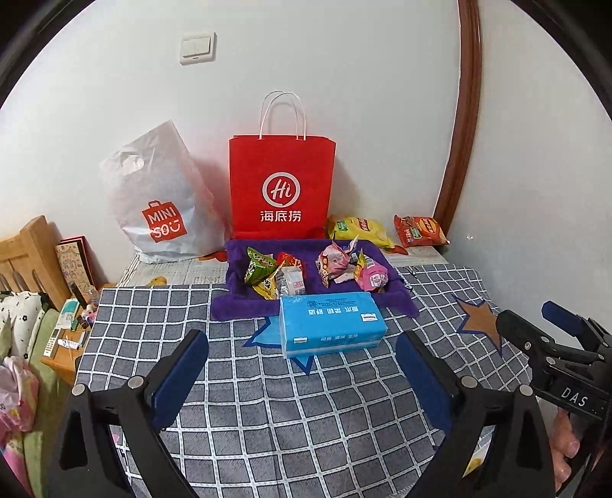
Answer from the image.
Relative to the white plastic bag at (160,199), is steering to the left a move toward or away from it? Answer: toward
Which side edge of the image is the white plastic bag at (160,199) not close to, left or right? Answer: right
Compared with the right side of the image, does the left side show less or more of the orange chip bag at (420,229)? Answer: less
